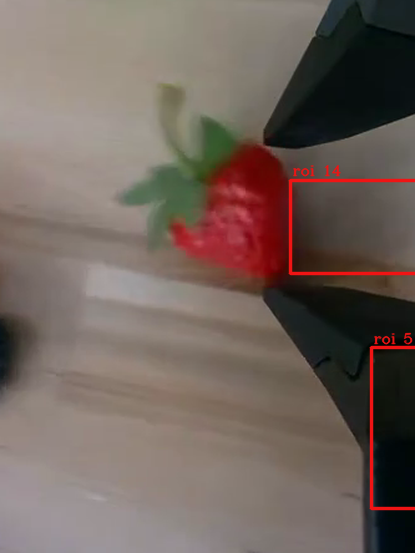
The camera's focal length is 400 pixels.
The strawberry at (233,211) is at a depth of 9.6cm.
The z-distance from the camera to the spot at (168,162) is 11.2cm.
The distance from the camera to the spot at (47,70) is 11.9cm.
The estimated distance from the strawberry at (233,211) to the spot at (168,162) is 2.9cm.
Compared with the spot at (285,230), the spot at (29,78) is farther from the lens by 2.0cm.
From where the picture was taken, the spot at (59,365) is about 11.0cm away.
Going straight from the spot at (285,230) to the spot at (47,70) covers 8.8cm.
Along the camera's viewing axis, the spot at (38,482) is 10.8cm out.
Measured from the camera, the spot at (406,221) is 10.6cm away.
